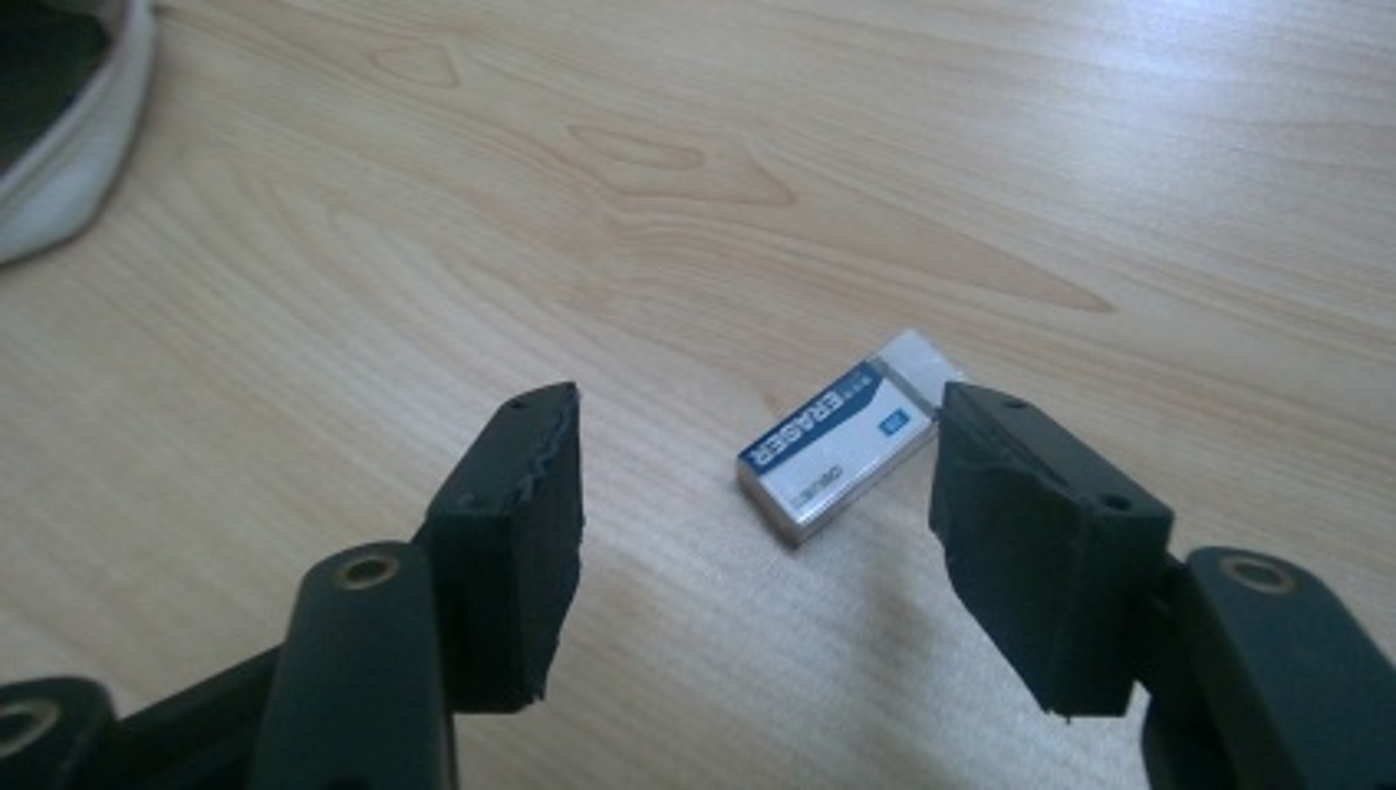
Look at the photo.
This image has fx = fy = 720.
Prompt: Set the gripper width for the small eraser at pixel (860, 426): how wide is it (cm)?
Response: approx. 1.8 cm

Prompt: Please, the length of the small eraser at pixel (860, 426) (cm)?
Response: approx. 4.5 cm

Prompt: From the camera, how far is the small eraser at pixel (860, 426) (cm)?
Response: approx. 12.9 cm

